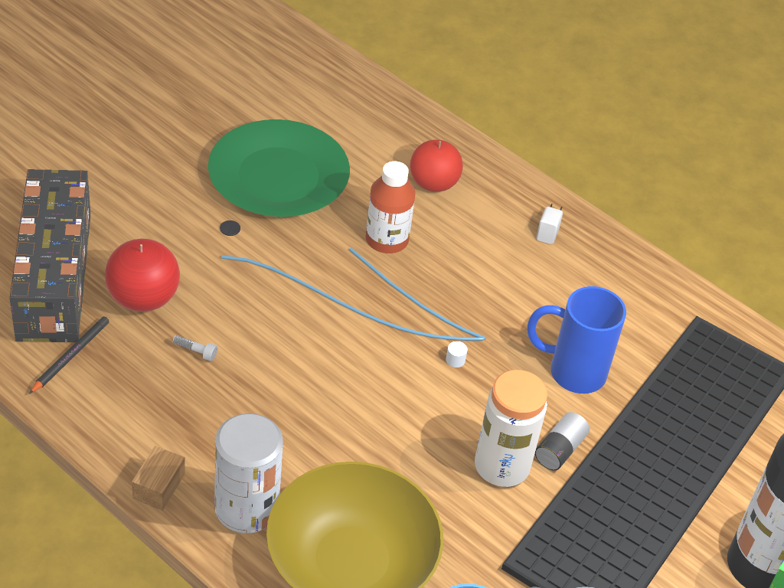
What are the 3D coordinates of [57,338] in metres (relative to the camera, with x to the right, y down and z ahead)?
(-0.372, 0.050, 1.721)

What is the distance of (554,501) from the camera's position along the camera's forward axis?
1623 mm

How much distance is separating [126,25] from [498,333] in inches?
28.01

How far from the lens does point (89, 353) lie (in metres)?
1.719

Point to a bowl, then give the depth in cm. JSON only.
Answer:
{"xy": [354, 529], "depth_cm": 159.0}

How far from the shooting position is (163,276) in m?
1.722

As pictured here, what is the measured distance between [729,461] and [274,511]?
0.504 meters

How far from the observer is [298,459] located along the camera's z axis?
5.404ft

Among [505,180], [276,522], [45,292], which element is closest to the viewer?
[276,522]

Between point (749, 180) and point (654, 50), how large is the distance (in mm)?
399

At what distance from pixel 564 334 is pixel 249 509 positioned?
1.331ft

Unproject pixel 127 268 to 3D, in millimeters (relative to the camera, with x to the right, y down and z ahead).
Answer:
(-293, -28, 1714)

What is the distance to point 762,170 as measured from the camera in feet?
9.678

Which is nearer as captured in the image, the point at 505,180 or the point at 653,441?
the point at 653,441

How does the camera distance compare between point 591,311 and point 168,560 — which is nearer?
point 168,560

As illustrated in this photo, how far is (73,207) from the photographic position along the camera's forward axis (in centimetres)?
176.5

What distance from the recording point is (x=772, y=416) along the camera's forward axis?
1.747 meters

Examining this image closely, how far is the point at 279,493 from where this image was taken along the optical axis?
1.616 metres

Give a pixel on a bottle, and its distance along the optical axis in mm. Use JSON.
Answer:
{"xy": [390, 210], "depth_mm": 1810}
